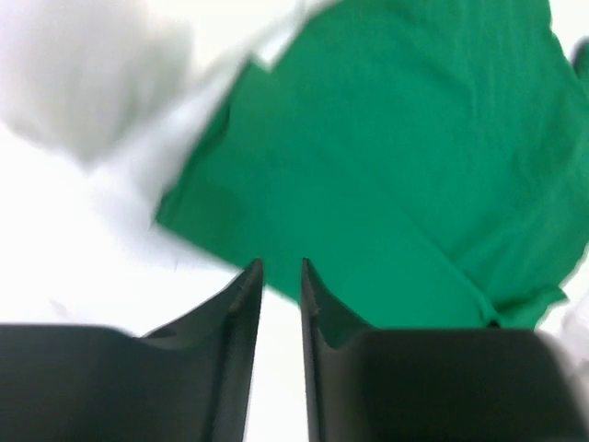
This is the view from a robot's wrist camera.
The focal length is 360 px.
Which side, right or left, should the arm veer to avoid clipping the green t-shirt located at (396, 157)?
left
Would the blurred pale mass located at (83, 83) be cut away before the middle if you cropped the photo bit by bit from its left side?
yes
